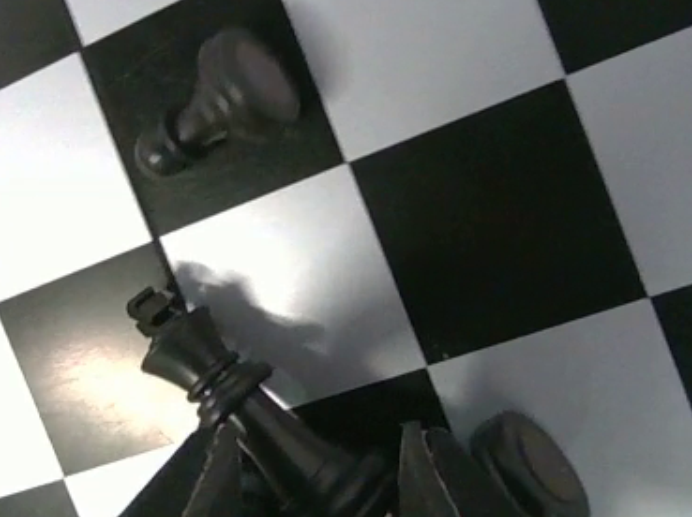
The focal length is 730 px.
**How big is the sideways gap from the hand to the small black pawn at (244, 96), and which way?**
Left by 1.0 centimetres

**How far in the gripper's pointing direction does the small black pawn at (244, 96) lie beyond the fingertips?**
1.9 centimetres

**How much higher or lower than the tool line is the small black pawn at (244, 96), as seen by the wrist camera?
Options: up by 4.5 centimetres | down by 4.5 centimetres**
up by 4.5 centimetres

